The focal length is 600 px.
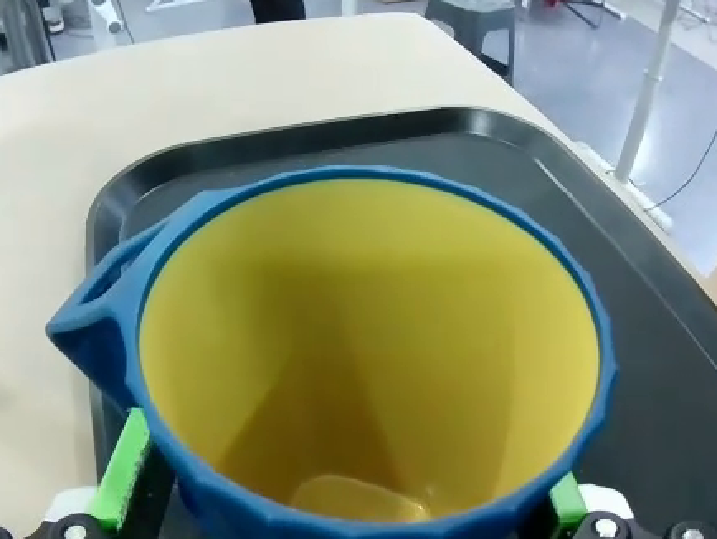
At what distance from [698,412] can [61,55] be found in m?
2.978

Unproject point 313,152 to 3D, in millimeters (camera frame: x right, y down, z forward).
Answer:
(-26, -67, 341)

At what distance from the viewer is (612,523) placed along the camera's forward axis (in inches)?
3.55

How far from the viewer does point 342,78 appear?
0.418 meters

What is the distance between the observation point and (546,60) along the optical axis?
2.681 m

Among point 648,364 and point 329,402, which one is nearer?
point 329,402

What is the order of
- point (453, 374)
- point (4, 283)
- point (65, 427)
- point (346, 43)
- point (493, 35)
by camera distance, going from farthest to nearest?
1. point (493, 35)
2. point (346, 43)
3. point (4, 283)
4. point (65, 427)
5. point (453, 374)

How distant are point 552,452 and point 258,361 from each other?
68mm

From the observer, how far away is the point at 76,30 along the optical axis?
273.0 centimetres

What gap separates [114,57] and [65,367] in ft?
1.054

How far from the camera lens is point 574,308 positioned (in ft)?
0.327

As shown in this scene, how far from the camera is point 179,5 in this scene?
9.218 feet

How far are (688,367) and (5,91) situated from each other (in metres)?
0.499

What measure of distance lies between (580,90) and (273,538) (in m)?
2.726

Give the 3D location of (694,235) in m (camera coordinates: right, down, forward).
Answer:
(1.108, -0.117, 1.759)

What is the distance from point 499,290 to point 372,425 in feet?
0.186

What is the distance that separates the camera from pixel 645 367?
0.235 m

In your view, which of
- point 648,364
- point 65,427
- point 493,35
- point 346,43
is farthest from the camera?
point 493,35

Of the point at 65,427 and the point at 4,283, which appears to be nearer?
the point at 65,427

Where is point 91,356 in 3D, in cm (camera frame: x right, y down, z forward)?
(-5.6, 1.8, 11.7)

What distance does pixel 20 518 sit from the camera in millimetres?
177

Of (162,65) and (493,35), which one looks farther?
(493,35)

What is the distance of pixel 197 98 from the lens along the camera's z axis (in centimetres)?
39.2
